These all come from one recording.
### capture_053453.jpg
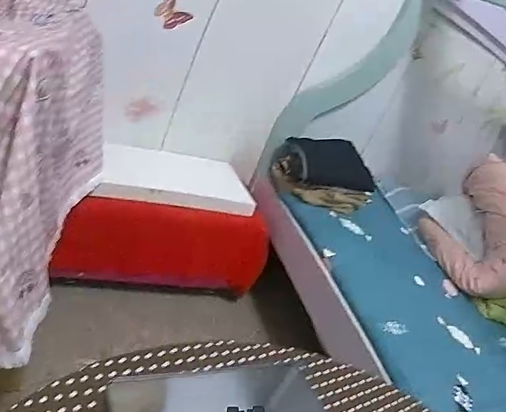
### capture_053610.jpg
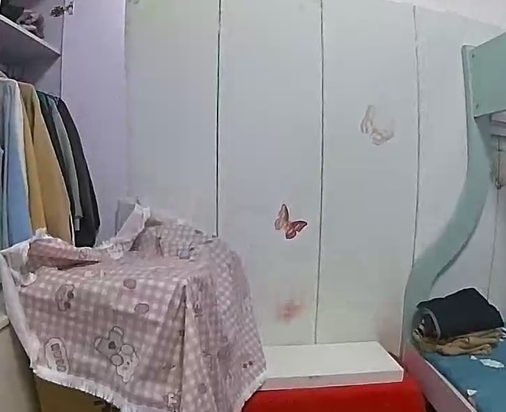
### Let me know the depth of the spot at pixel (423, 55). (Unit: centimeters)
Approx. 167 centimetres.

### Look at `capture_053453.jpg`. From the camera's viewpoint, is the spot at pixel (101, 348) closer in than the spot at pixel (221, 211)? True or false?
True.

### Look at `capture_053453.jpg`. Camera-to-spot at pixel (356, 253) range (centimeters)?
Approx. 132 centimetres.

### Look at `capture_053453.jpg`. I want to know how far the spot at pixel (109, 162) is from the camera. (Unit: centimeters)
Approx. 132 centimetres.

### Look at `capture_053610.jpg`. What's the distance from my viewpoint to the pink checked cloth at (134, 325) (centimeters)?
Approx. 89 centimetres.

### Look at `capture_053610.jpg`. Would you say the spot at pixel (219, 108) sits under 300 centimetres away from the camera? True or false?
True.

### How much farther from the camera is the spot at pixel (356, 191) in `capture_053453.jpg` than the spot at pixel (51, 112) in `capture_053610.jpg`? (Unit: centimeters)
24 centimetres.

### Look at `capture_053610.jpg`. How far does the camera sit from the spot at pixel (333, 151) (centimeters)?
Approx. 168 centimetres.

